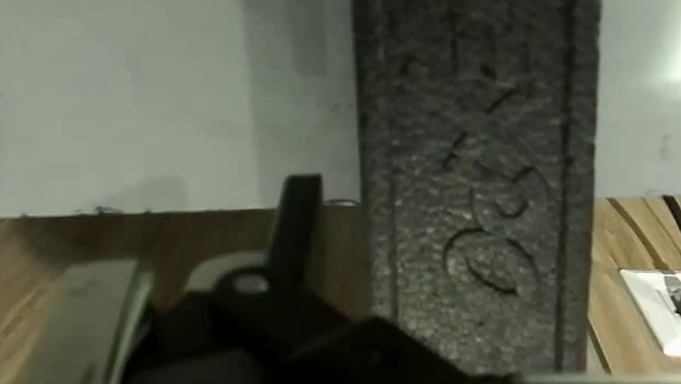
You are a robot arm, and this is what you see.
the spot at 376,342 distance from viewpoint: 0.095 m
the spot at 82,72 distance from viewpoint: 0.190 m
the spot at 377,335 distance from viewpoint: 0.096 m
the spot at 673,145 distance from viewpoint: 0.181 m
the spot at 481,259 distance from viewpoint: 0.166 m
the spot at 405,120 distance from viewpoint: 0.156 m
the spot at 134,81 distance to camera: 0.189 m
